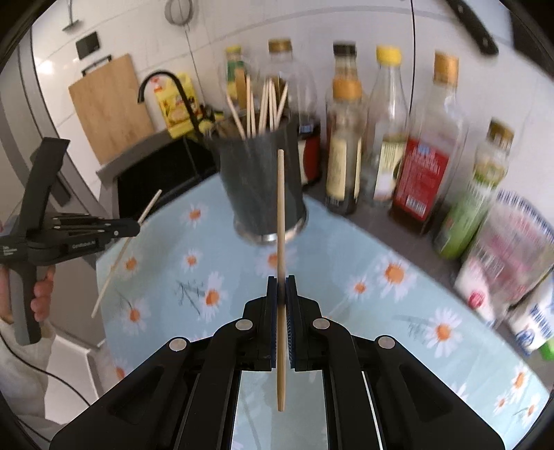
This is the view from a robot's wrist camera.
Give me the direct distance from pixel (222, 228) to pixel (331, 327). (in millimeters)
293 mm

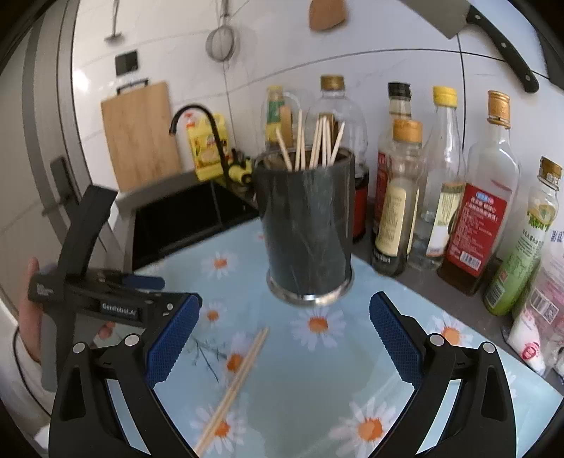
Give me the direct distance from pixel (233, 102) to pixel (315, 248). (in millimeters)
736 mm

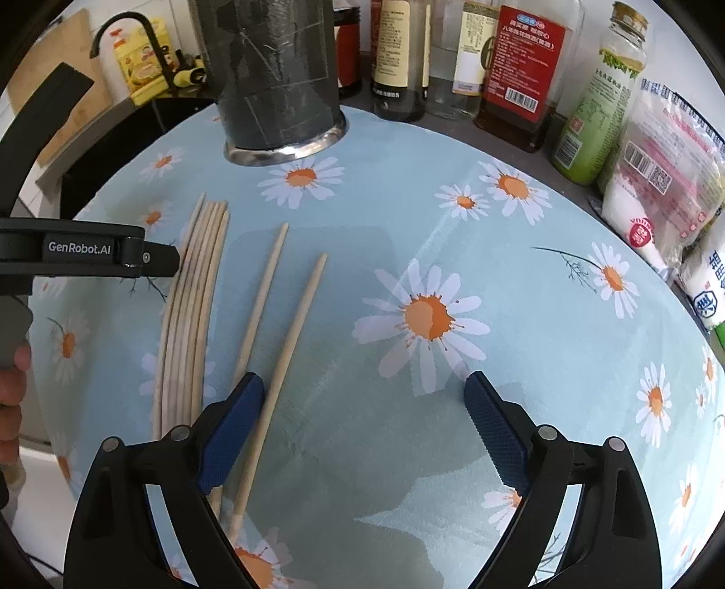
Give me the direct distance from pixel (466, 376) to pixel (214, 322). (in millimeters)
129 mm

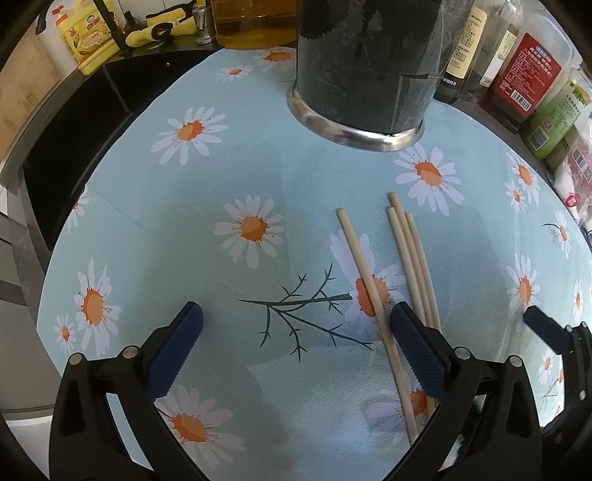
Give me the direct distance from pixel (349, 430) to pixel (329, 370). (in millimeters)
42 mm

